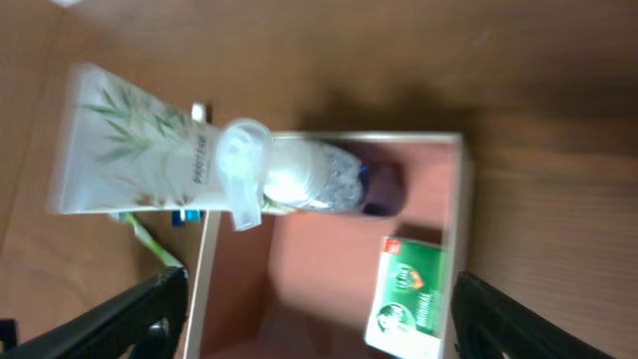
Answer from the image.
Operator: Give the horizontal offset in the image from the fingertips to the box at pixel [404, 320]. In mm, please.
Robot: right 64 mm
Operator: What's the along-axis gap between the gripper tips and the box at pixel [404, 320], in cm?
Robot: 9.9 cm
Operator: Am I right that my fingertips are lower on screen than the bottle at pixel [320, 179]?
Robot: yes
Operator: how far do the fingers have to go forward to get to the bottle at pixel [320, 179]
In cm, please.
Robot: 10.0 cm
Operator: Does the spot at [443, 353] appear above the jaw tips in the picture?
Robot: no
